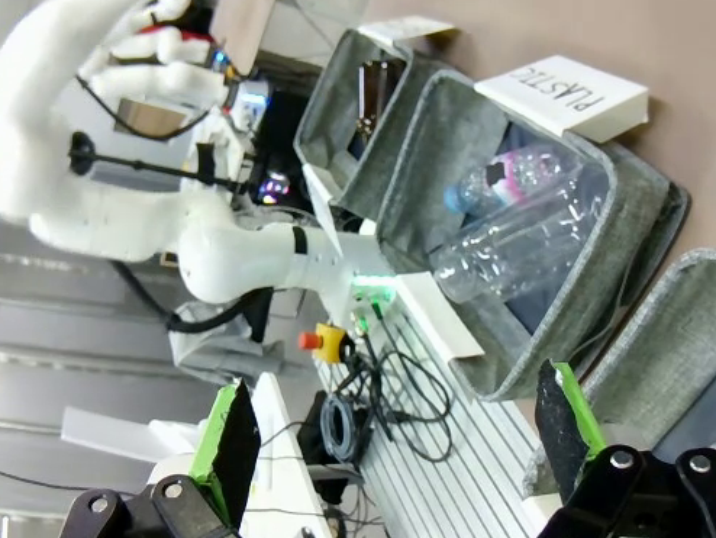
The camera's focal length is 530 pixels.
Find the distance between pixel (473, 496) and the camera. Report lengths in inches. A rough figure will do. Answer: 28
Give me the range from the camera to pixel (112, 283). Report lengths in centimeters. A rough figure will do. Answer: 400
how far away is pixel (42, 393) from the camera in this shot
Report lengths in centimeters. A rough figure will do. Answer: 294
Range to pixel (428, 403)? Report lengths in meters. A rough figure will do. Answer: 0.84
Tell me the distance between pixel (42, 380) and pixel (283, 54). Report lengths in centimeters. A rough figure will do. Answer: 256
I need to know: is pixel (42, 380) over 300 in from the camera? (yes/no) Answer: No.
